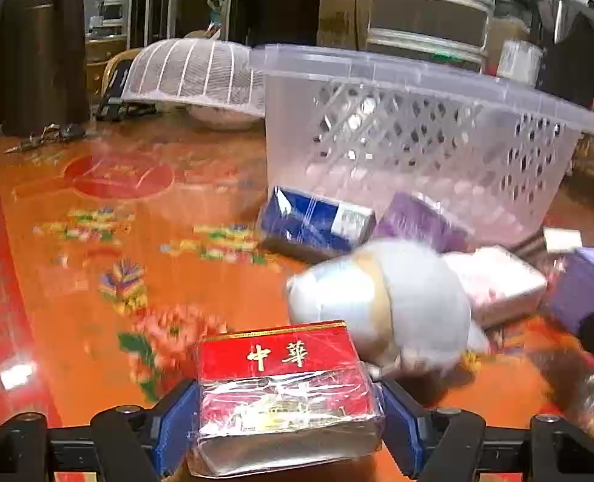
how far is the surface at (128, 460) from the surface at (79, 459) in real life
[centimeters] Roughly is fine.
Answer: 2
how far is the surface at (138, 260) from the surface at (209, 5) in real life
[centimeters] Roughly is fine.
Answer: 236
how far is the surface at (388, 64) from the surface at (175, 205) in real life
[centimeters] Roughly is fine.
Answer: 21
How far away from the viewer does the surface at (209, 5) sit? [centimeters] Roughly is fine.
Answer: 221
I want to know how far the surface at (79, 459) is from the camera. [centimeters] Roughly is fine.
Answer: 8
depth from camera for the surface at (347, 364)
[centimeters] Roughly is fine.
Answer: 14
